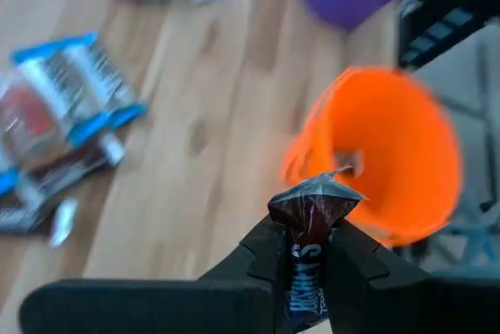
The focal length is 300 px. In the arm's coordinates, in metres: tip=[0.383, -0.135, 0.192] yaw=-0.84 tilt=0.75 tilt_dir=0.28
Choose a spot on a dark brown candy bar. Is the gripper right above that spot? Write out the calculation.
Dark brown candy bar: at (307, 224)
Spot straight below the gripper: (305, 222)
Gap right in the image ≈ -0.010 m
Gap up in the image ≈ -0.004 m
Image right, in the arm's axes = (cos(yaw), sin(yaw)) = (cos(-0.84), sin(-0.84)) = (0.667, -0.745)
Image up, in the arm's axes = (-sin(yaw), cos(yaw)) = (0.745, 0.667)
Move = gap right × image right + gap up × image up = -0.010 × (0.667, -0.745) + (-0.004) × (0.745, 0.667) = (-0.010, 0.005) m
Goal = tip + move = (0.383, -0.135) + (-0.010, 0.005) = (0.373, -0.130) m
Distance to move = √((-0.010)² + 0.005²) = 0.011 m
Lined up (within 0.02 m)? 0.011 < 0.02, so yes
